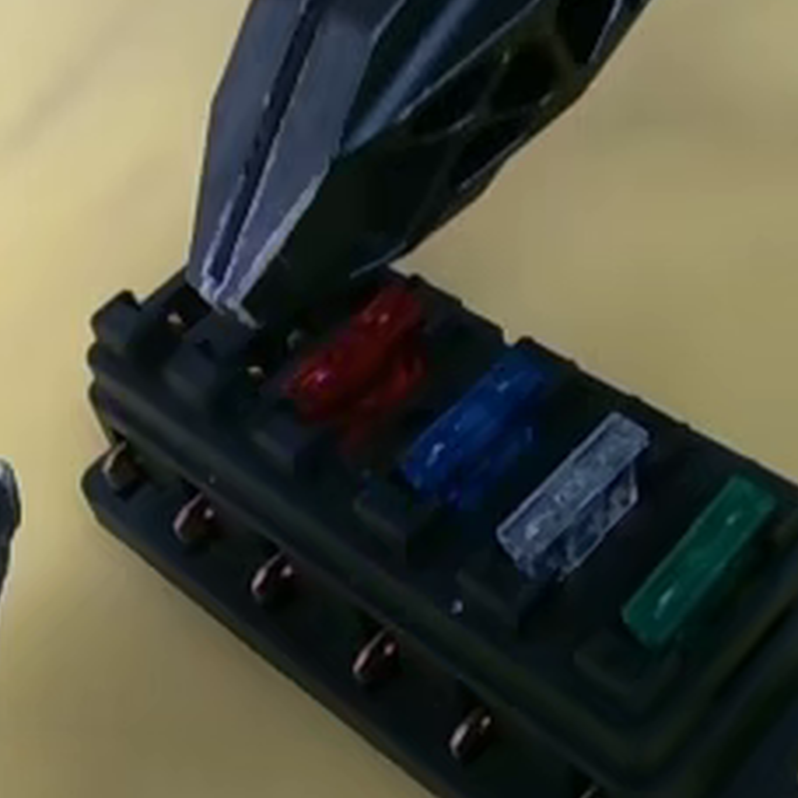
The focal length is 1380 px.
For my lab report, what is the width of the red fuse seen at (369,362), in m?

0.011 meters.

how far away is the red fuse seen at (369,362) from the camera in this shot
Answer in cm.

15.5 centimeters.

